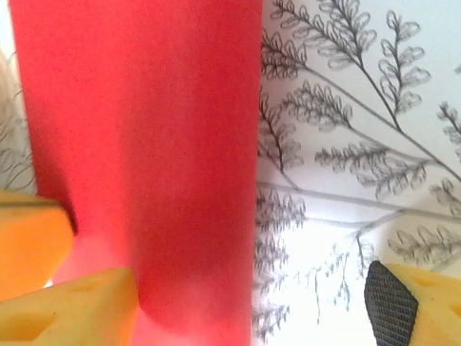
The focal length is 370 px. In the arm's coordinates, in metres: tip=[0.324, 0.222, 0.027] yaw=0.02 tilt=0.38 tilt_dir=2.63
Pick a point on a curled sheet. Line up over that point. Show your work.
Curled sheet: at (152, 131)
Where the gripper would land: (271, 249)
Offset right in the picture ≈ -0.027 m
Offset up in the picture ≈ 0.037 m
Picture right, in the arm's axes = (cos(yaw), sin(yaw)) = (cos(0.02), sin(0.02)) = (1.000, 0.020)
Picture up, in the arm's axes = (-sin(yaw), cos(yaw)) = (-0.020, 1.000)
Move = offset right * picture right + offset up * picture up = -0.027 * (1.000, 0.020) + 0.037 * (-0.020, 1.000) = (-0.028, 0.036) m
New position = tip + move = (0.324, 0.222) + (-0.028, 0.036) = (0.296, 0.258) m
Length of the move = sqrt((-0.028)^2 + 0.036^2) = 0.046 m
Lined up before the move (within 0.02 m)? 0.046 >= 0.02, so no
